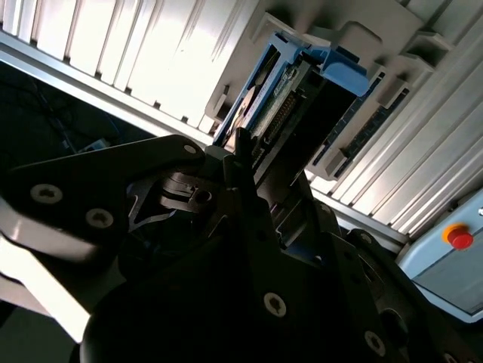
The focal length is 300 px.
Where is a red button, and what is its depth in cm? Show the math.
Location: (460, 238)
Edges: (452, 230), (468, 247)
Size in pixels = sqrt((468 - 452)^2 + (247 - 230)^2) = 23 px
Real size ≈ 3.2 cm
Depth = focal length * real size / size in pixels = 300 * 3.2 / 23 = 41.7 cm
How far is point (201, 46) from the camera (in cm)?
35.4
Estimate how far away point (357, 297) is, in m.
0.08
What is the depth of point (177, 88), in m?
0.38
